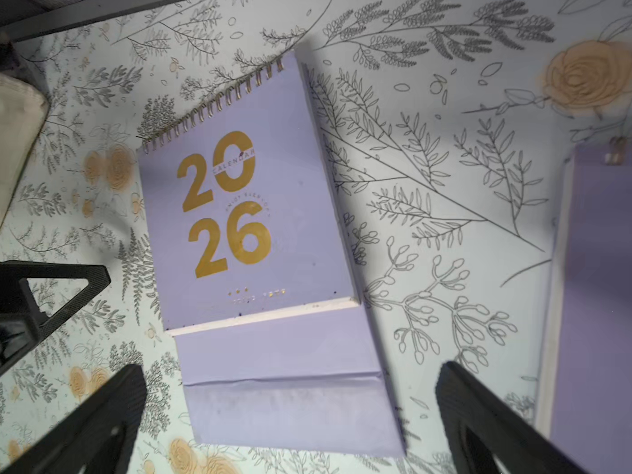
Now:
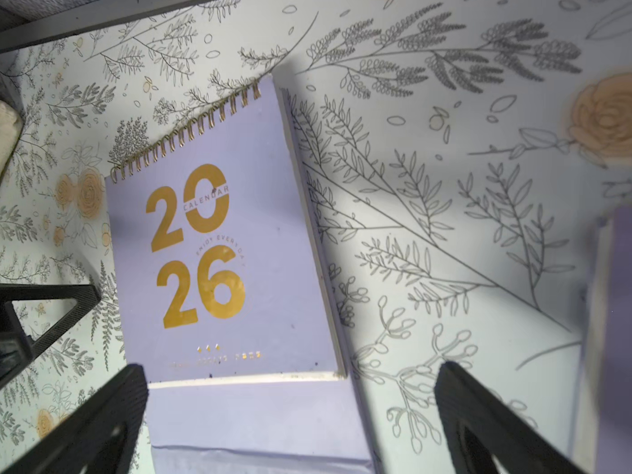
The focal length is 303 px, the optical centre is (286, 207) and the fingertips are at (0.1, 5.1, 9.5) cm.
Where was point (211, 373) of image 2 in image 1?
[240, 312]
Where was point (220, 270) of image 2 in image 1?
[248, 223]
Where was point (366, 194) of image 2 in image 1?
[376, 151]
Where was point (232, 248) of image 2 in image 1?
[258, 203]
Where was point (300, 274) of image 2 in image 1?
[320, 219]
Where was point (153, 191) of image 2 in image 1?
[184, 159]
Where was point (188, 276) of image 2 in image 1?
[218, 230]
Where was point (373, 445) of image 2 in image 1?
[383, 361]
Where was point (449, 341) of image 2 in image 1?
[446, 269]
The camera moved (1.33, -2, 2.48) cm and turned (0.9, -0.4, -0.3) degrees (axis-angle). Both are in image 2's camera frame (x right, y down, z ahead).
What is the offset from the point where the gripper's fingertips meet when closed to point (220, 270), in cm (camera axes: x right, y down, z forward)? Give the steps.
Same point in image 1: (248, 223)
Lens distortion: small
Corrected for the turn = (248, 223) rotated by (-0.9, 0.4, 0.3) degrees = (250, 228)
Disparity in y = 228 - 270 = -42 px
Pixels from centre = 228 - 207 = 21 px
Depth = (focal length * move down - pixels from centre * move ahead) / disparity = (303 * (-2) - 21 * 2.48) / (-42) = (-606 - 52.08) / (-42) = -658.08 / (-42) = 15.7 cm
Right of the camera ~ -3.4 cm
Down from the camera ~ 3.1 cm
Offset = (right, down, depth) - fingertips = (-3.4, 3.1, 15.7) - (0.1, 5.1, 9.5) = (-3.5, -2.0, 6.2) cm
Is that point where the fingertips would close? no
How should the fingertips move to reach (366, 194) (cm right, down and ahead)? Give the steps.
Same point in image 1: (376, 151)
Lens distortion: small, but non-square pixels can throw off triangulation
Depth by eye ~ 14.2 cm
Right of the camera = (x - centre x) * depth / focal length = (366 - 286) * 14.2 / 303 = 3.7 cm
Down from the camera = (y - centre y) * depth / focal length = (194 - 207) * 14.2 / 303 = -0.6 cm
Offset = (right, down, depth) - fingertips = (3.7, -0.6, 14.2) - (0.1, 5.1, 9.5) = (3.6, -5.7, 4.7) cm
Is that point where the fingertips would close? no
